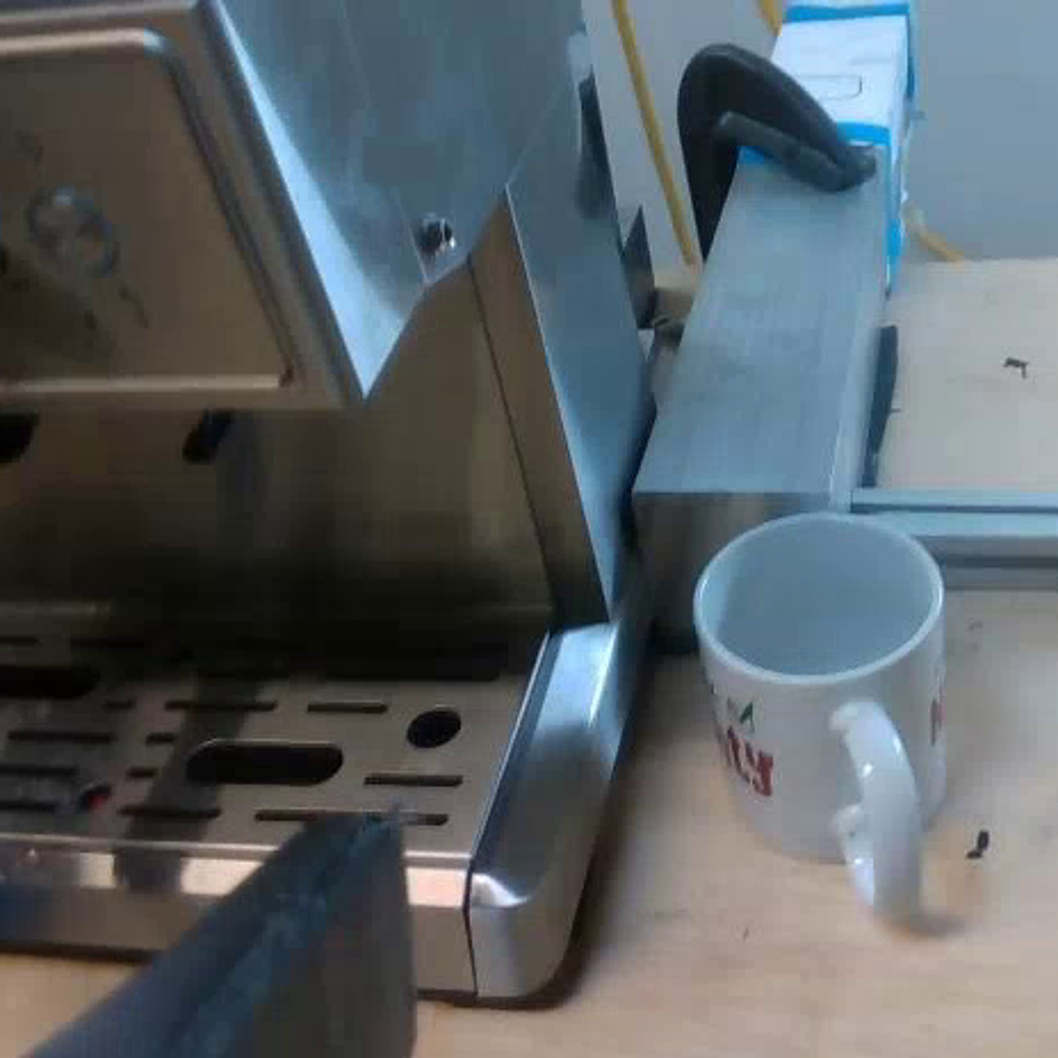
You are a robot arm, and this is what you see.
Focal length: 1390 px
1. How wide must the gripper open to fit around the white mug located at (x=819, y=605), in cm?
7.5 cm.
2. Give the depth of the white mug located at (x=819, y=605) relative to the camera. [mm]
501 mm.
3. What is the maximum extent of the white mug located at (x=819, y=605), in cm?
12.0 cm.
